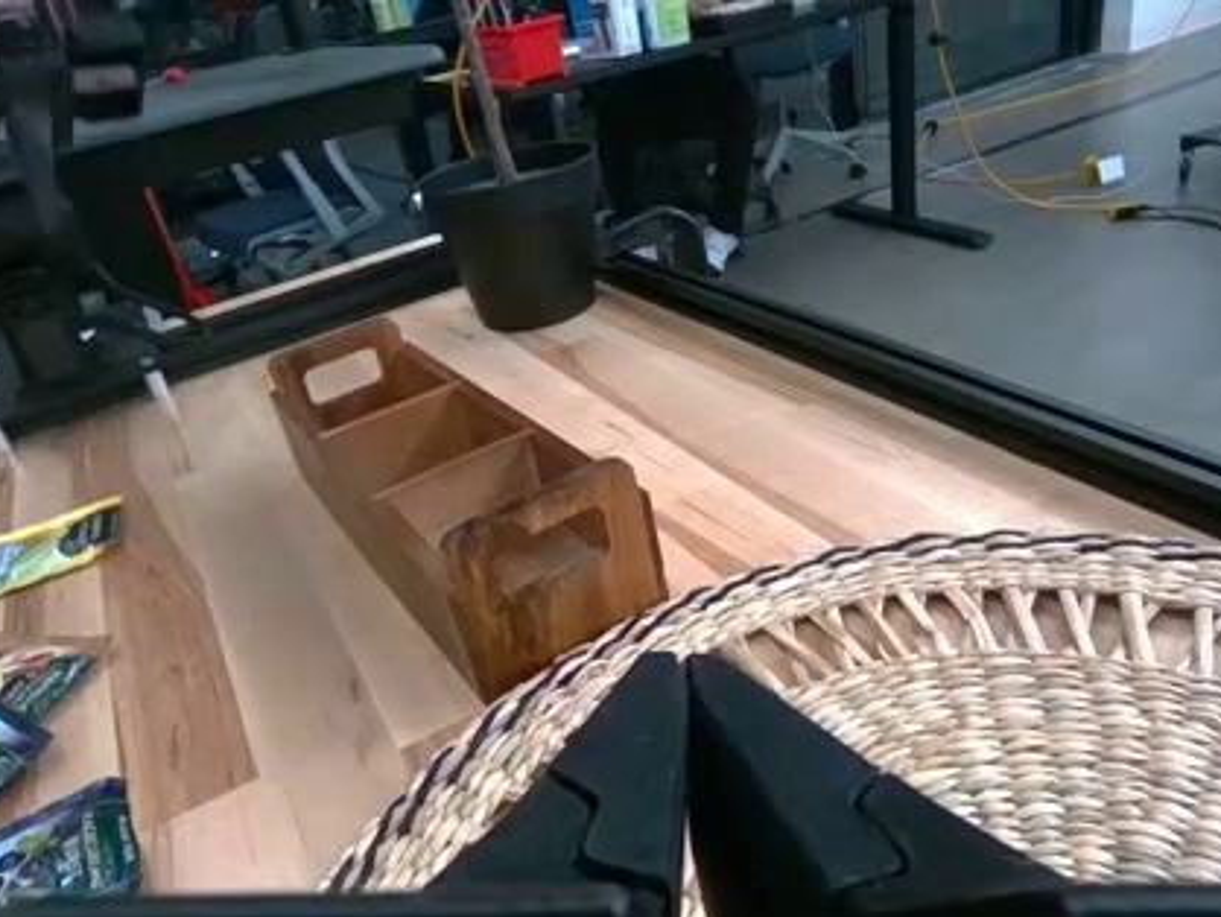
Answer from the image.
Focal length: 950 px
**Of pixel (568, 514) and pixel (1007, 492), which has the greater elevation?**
pixel (568, 514)

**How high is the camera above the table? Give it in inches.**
8.4

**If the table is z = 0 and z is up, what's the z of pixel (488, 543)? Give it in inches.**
2.0

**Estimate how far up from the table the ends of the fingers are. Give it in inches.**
5.4

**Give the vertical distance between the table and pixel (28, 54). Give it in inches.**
8.5

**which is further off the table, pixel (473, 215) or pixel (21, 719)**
pixel (473, 215)

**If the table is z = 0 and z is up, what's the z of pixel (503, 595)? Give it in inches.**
1.2

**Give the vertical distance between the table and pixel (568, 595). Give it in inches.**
0.7

